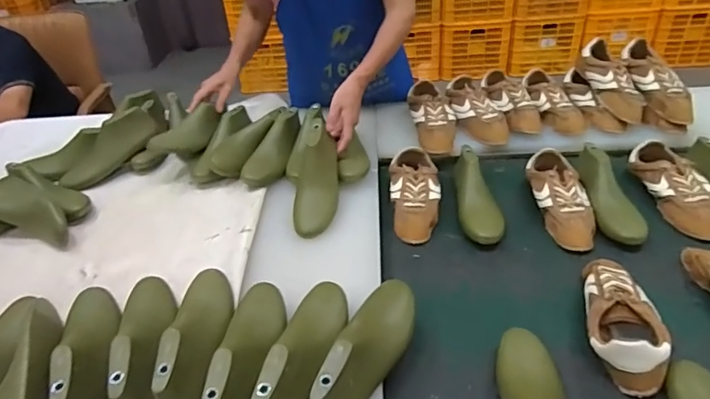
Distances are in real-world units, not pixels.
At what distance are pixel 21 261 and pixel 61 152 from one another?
0.313 m

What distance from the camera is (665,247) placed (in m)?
0.944

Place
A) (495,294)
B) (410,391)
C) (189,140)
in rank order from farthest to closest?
(189,140) > (495,294) > (410,391)

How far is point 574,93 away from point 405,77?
42.3cm

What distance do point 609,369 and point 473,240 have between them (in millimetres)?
298

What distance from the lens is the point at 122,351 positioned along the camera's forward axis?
2.157ft

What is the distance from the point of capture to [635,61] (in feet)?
3.944

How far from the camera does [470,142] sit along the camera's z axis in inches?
46.38

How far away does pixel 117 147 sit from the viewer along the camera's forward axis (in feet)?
3.734

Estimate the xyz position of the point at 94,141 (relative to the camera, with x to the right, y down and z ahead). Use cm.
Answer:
(-60.5, -13.5, 113.7)

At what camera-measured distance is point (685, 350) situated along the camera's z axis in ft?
2.567

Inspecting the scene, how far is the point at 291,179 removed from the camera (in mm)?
1083

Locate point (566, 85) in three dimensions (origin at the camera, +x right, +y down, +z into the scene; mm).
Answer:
(538, -293, 1301)

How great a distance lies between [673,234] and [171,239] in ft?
3.135

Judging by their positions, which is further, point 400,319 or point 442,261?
point 442,261

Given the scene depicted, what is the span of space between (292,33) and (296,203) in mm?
483

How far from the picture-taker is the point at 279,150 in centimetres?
111.9

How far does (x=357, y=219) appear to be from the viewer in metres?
0.999

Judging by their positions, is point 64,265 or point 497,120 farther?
point 497,120

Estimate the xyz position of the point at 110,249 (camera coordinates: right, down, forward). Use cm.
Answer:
(-48.4, 9.8, 98.2)

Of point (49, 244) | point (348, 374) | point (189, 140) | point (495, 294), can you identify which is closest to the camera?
point (348, 374)

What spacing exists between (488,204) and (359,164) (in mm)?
277

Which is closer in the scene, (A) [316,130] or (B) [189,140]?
(A) [316,130]
